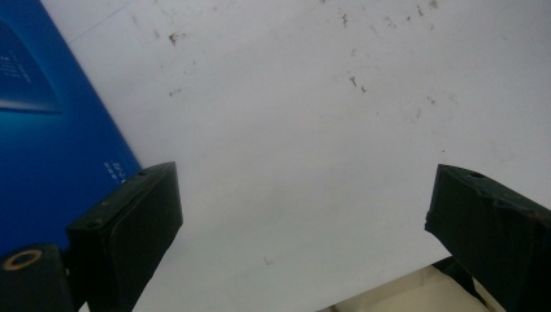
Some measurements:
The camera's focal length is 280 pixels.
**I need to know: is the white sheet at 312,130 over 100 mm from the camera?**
yes

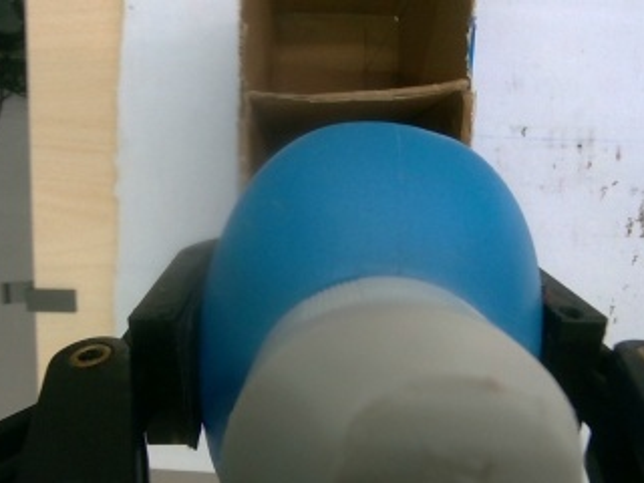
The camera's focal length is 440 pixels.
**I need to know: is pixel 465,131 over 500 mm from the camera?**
no

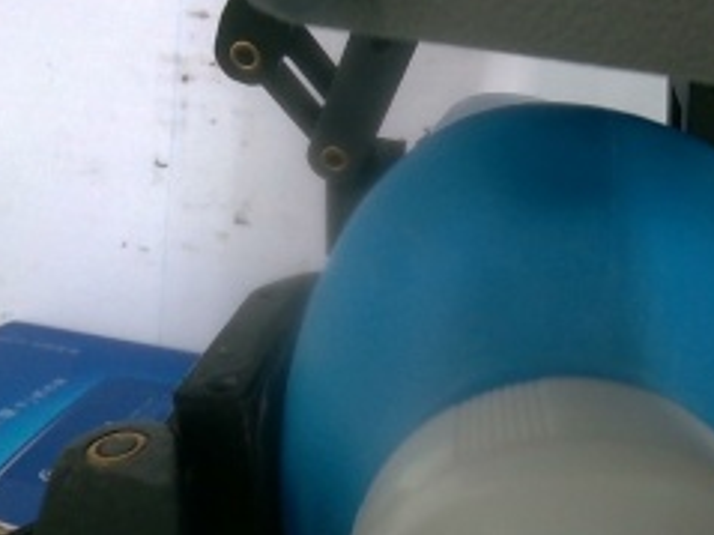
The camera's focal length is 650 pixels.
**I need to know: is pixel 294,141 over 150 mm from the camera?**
yes

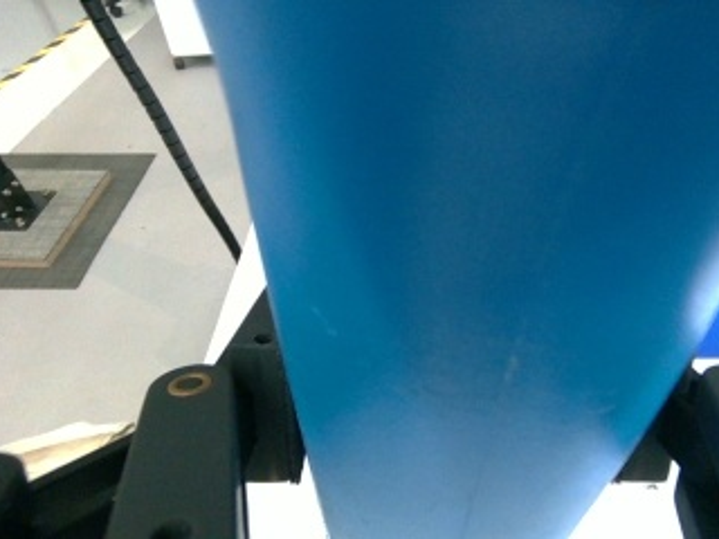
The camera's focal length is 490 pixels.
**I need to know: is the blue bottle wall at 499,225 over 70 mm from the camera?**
no

